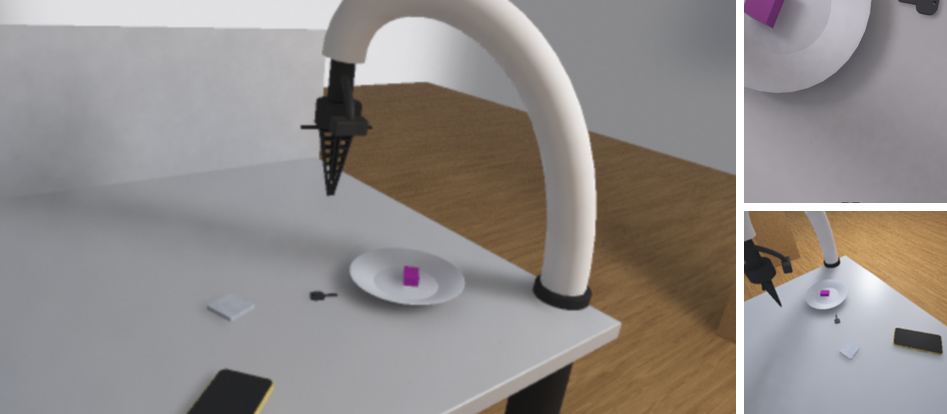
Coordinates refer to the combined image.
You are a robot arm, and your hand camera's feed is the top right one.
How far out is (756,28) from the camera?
22.5cm

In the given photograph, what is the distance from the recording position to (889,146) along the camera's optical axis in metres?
0.22

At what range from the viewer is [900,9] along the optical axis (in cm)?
21.7

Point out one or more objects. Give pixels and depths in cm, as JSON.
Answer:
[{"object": "plate", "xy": [801, 26], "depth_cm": 22.1}, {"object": "key", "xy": [923, 1], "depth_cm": 21.2}]

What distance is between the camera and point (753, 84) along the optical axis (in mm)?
210

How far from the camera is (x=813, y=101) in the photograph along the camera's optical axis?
0.741 feet

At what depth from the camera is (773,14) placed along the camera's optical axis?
0.704 feet

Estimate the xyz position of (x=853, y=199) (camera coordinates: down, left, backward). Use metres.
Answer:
(0.114, -0.009, -0.224)

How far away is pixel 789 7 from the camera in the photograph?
0.22m

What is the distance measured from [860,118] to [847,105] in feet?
0.07

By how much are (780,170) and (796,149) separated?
31mm

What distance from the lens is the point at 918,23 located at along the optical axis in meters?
0.22

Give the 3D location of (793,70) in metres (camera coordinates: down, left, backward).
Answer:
(-0.030, 0.052, -0.215)
